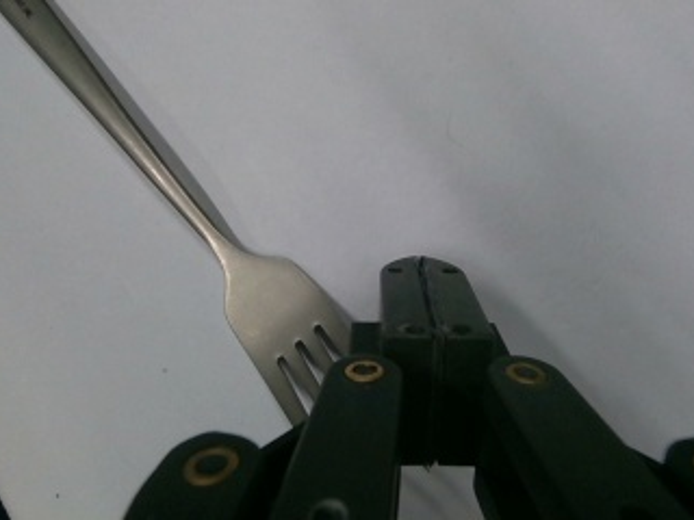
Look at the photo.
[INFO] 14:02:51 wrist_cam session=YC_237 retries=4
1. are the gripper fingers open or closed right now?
The gripper fingers are closed, with the tips together.
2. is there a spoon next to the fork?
No, no spoon in view.
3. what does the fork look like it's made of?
Metal, likely stainless steel.
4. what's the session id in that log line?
The session id is YC_237.
5. Estimate the true distance between the fork seen at (239, 274) and point (239, 328). Answer in a sentence.
Between the fork seen at (239, 274) and point (239, 328), the distance is 1.4 centimeters.
